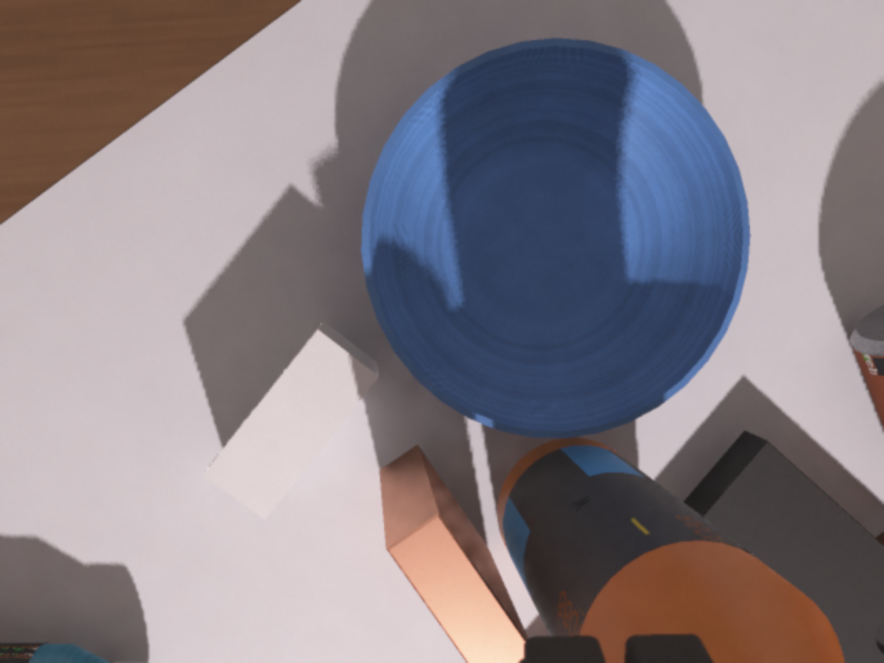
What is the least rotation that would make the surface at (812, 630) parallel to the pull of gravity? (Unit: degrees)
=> ~26°
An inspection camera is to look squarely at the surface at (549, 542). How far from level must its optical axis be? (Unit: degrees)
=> ~0°
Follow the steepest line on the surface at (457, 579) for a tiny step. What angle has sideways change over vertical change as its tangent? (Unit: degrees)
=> ~90°
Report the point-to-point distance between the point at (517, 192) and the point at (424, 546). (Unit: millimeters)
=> ~160 millimetres
